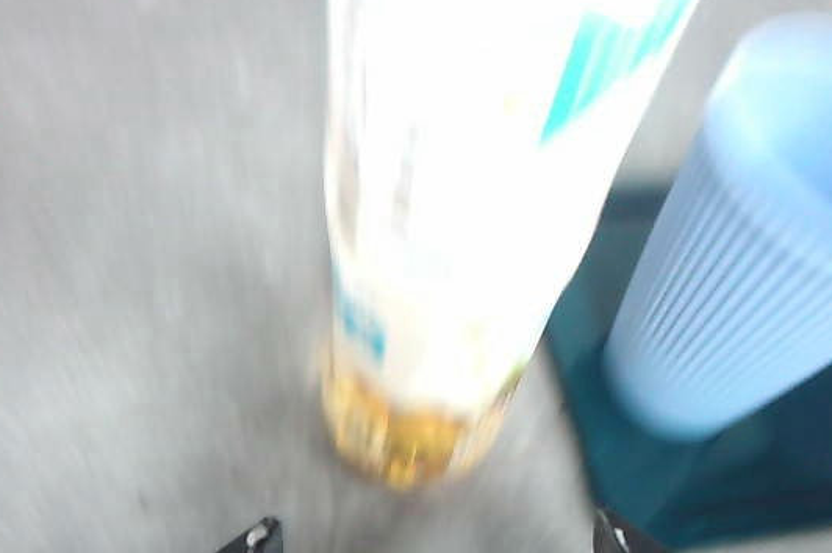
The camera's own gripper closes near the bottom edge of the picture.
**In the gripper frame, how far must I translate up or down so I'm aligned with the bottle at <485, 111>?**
Up 6.9 centimetres

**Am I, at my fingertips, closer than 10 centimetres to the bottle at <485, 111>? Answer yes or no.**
Yes

